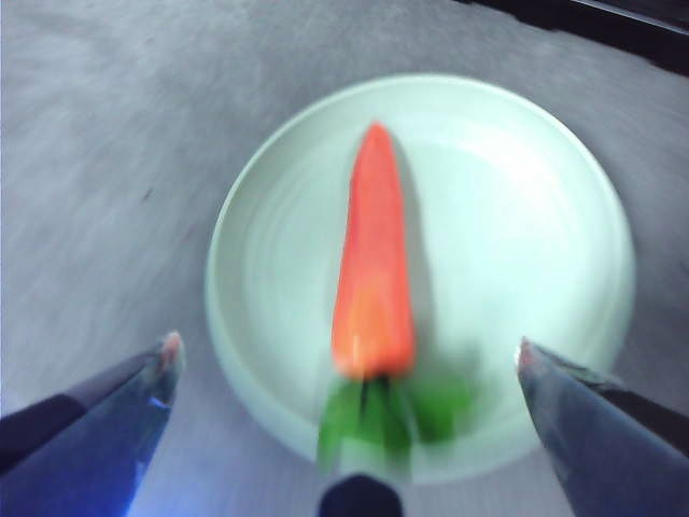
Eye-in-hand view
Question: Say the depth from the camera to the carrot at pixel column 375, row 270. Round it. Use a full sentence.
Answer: The camera is separated from the carrot at pixel column 375, row 270 by 9 inches.

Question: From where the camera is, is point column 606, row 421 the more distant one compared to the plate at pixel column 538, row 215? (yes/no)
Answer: no

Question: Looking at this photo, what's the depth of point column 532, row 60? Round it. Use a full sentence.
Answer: Point column 532, row 60 has a depth from the camera of 11 inches.

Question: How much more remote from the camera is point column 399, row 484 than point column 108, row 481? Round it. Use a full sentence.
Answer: Along the depth axis, point column 399, row 484 lies beyond point column 108, row 481 by 5 inches.

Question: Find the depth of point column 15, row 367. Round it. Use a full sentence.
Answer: By my estimate, point column 15, row 367 is 11 inches from the camera.

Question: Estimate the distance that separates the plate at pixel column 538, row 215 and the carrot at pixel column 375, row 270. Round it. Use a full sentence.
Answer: The distance of the plate at pixel column 538, row 215 from the carrot at pixel column 375, row 270 is about 4 inches.

